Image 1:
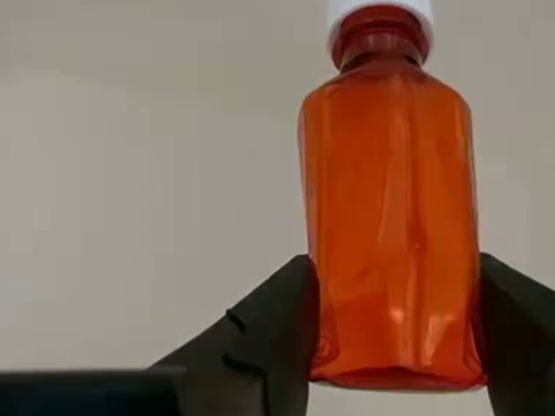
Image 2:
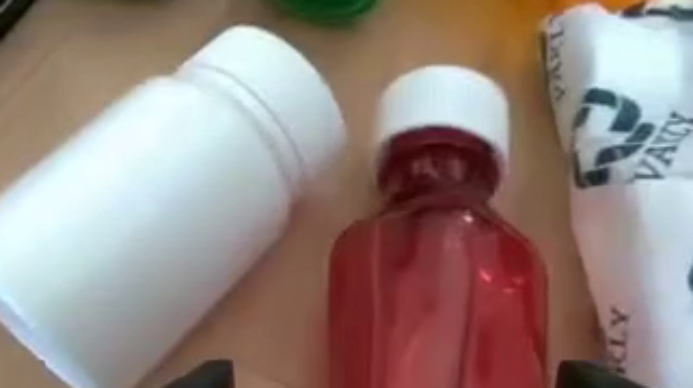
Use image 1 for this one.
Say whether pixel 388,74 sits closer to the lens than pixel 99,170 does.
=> Yes
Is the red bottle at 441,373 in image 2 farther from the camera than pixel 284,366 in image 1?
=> Yes
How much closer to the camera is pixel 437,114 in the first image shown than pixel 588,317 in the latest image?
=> 5.8cm
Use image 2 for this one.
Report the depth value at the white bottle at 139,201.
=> About 11.8cm
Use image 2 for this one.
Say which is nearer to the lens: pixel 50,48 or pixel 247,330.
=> Pixel 247,330
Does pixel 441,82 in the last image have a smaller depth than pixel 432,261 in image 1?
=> No
